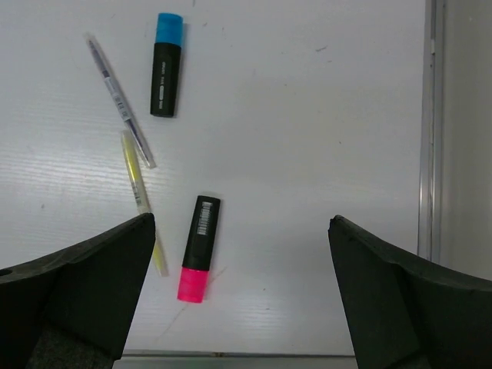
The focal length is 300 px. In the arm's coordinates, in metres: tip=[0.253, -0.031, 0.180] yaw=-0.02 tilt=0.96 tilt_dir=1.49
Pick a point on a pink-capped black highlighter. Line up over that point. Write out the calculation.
Pink-capped black highlighter: at (198, 247)
Spot straight below the gripper: (235, 214)
Offset right in the picture ≈ -0.036 m
Offset up in the picture ≈ -0.033 m
Picture right, in the arm's axes = (cos(yaw), sin(yaw)) = (cos(-0.02), sin(-0.02)) = (1.000, -0.020)
Picture up, in the arm's axes = (-sin(yaw), cos(yaw)) = (0.020, 1.000)
Move = offset right · picture right + offset up · picture up = -0.036 · (1.000, -0.020) + (-0.033) · (0.020, 1.000) = (-0.037, -0.032) m
Target = tip + move = (0.253, -0.031) + (-0.037, -0.032) = (0.216, -0.063) m
Length of the move = √((-0.037)² + (-0.032)²) = 0.049 m
Lined up before moving (within 0.02 m)? 0.049 ≥ 0.02, so no
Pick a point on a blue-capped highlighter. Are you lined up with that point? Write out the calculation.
Blue-capped highlighter: at (165, 65)
Spot straight below the gripper: (235, 214)
Offset right in the picture ≈ -0.072 m
Offset up in the picture ≈ 0.149 m
Picture right, in the arm's axes = (cos(yaw), sin(yaw)) = (cos(-0.02), sin(-0.02)) = (1.000, -0.020)
Picture up, in the arm's axes = (-sin(yaw), cos(yaw)) = (0.020, 1.000)
Move = offset right · picture right + offset up · picture up = -0.072 · (1.000, -0.020) + 0.149 · (0.020, 1.000) = (-0.069, 0.150) m
Target = tip + move = (0.253, -0.031) + (-0.069, 0.150) = (0.184, 0.119) m
Length of the move = √((-0.069)² + 0.150²) = 0.165 m
Lined up (within 0.02 m)? 0.165 ≥ 0.02, so no
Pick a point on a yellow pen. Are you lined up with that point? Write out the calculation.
Yellow pen: at (142, 200)
Spot straight below the gripper: (235, 214)
Offset right in the picture ≈ -0.094 m
Offset up in the picture ≈ 0.014 m
Picture right, in the arm's axes = (cos(yaw), sin(yaw)) = (cos(-0.02), sin(-0.02)) = (1.000, -0.020)
Picture up, in the arm's axes = (-sin(yaw), cos(yaw)) = (0.020, 1.000)
Move = offset right · picture right + offset up · picture up = -0.094 · (1.000, -0.020) + 0.014 · (0.020, 1.000) = (-0.094, 0.016) m
Target = tip + move = (0.253, -0.031) + (-0.094, 0.016) = (0.159, -0.015) m
Length of the move = √((-0.094)² + 0.016²) = 0.095 m
Lined up (within 0.02 m)? 0.095 ≥ 0.02, so no
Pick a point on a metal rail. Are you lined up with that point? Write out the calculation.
Metal rail: at (427, 115)
Spot straight below the gripper: (235, 214)
Offset right in the picture ≈ 0.218 m
Offset up in the picture ≈ 0.112 m
Picture right, in the arm's axes = (cos(yaw), sin(yaw)) = (cos(-0.02), sin(-0.02)) = (1.000, -0.020)
Picture up, in the arm's axes = (-sin(yaw), cos(yaw)) = (0.020, 1.000)
Move = offset right · picture right + offset up · picture up = 0.218 · (1.000, -0.020) + 0.112 · (0.020, 1.000) = (0.220, 0.108) m
Target = tip + move = (0.253, -0.031) + (0.220, 0.108) = (0.473, 0.077) m
Length of the move = √(0.220² + 0.108²) = 0.245 m
Lined up (within 0.02 m)? 0.245 ≥ 0.02, so no
